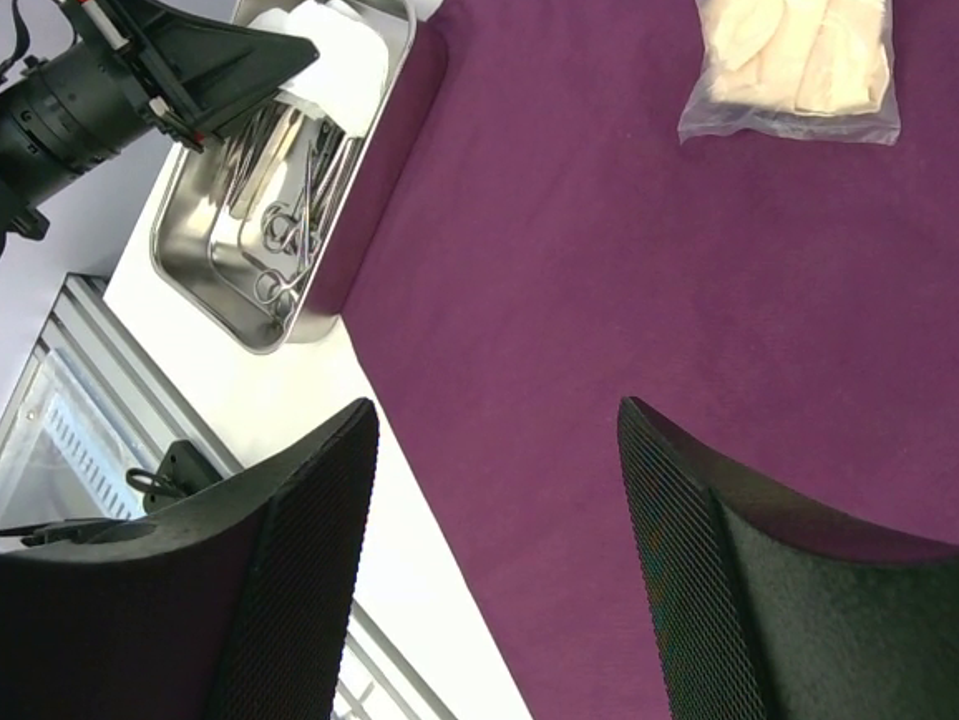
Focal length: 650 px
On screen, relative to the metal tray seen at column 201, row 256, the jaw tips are lower.
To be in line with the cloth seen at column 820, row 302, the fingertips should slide 15.0 cm to the right.
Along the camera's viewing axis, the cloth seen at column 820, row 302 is 29.9 cm out.
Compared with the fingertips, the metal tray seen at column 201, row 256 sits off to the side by 22.4 cm to the left.
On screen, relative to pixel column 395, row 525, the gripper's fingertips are higher.
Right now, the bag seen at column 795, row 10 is 24.5 cm from the gripper tips.
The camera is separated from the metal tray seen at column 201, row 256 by 47.8 cm.
